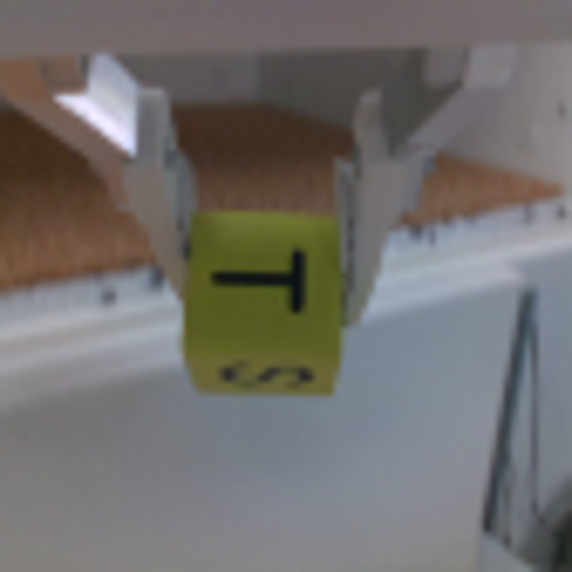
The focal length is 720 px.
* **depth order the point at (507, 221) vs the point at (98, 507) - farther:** point at (507, 221)
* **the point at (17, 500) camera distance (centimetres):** 21.5
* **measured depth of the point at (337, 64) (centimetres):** 54.9
